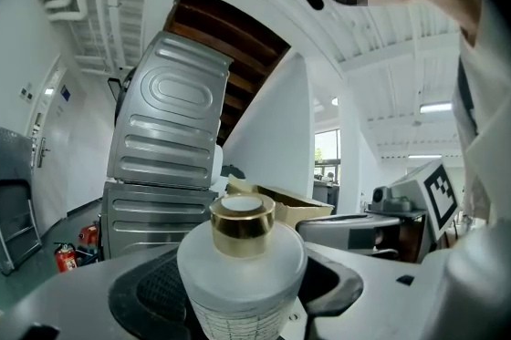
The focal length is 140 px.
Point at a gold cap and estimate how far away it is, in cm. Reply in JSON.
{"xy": [241, 218], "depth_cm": 6.4}
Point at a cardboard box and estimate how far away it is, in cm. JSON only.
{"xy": [294, 209], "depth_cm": 59.3}
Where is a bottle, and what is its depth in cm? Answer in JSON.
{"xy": [244, 262], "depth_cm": 6.5}
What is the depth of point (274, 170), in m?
1.363
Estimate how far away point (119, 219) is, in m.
0.455
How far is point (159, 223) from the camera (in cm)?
54.6
